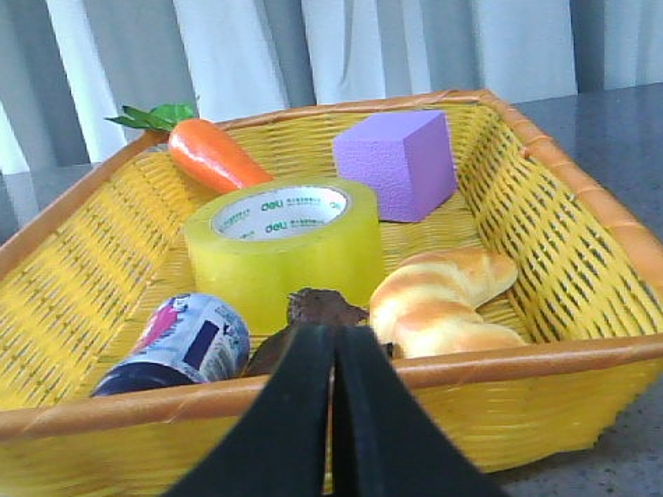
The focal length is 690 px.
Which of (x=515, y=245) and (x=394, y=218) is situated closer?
(x=515, y=245)

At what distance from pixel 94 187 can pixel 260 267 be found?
0.16 meters

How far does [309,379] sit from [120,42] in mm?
718

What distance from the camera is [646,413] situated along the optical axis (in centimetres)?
27.3

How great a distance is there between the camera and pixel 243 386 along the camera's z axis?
0.20 meters

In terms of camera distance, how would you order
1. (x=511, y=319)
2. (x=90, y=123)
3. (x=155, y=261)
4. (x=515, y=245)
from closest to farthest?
(x=511, y=319) < (x=515, y=245) < (x=155, y=261) < (x=90, y=123)

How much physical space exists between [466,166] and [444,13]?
273 mm

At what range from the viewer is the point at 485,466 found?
0.24 meters

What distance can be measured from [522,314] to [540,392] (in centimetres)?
13.0

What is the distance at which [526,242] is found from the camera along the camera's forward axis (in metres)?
0.36

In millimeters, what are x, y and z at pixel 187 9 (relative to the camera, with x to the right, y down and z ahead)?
(-150, -250, 709)

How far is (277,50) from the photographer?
2.380 feet

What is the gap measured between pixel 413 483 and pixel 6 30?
80.0 cm

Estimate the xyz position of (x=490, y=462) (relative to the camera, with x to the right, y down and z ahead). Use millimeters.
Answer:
(54, 73, 241)

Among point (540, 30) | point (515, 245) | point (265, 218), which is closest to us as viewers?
point (515, 245)

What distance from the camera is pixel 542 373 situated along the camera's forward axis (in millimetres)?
198

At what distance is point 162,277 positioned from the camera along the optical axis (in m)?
0.45

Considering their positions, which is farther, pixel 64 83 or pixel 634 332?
pixel 64 83

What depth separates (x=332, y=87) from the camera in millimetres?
732

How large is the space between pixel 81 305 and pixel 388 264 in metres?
0.17

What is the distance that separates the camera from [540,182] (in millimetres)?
364

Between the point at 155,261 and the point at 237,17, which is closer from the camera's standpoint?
the point at 155,261

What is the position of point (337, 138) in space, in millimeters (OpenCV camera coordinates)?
(4, -75, 469)
